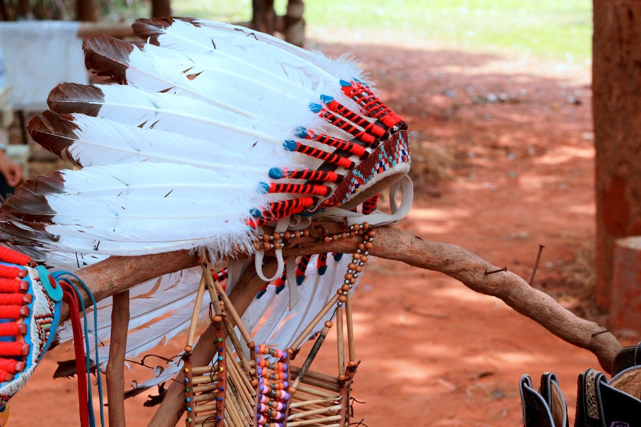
What's the range from the camera to the brown-tipped feather near x=156, y=27? In inches, please. Number only.
Answer:
40.8
Please determine how far apart the wooden branch near x=389, y=249 and the brown-tipped feather near x=156, y=27 are. In inches, please. Number only.
Answer:
16.2
